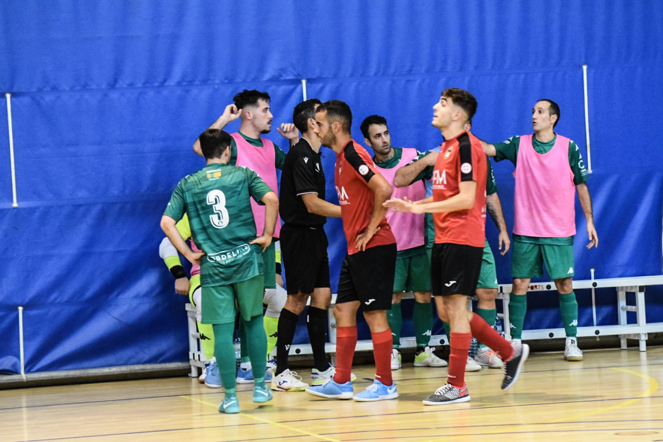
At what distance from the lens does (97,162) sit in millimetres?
13984

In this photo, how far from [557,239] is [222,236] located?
4.62 metres

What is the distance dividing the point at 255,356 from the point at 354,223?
1.05 meters

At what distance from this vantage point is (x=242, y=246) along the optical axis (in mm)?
10164

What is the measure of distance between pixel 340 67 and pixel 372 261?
4.48 m

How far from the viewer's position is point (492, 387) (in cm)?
1130

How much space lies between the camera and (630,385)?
10875mm

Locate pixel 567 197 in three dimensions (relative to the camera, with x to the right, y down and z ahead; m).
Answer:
(1.99, -0.20, 14.14)

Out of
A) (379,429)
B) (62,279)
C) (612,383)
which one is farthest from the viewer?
(62,279)

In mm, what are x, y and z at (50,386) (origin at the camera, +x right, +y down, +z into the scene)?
(-2322, 1365, 13852)

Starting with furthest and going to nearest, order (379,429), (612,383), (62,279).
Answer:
(62,279)
(612,383)
(379,429)

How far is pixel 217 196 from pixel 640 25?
250 inches

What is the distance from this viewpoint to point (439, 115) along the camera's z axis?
10227mm

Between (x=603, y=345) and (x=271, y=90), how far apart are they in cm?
391

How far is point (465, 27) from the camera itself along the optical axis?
1486 centimetres

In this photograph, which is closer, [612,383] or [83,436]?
[83,436]

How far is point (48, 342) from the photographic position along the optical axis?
1385cm

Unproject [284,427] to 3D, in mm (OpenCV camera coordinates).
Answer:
(-256, 1114, 9062)

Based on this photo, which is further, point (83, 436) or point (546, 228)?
point (546, 228)

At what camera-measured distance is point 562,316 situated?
46.6 ft

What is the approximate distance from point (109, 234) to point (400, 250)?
7.97 ft

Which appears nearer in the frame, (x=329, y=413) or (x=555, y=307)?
(x=329, y=413)

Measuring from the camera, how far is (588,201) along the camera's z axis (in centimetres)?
1419
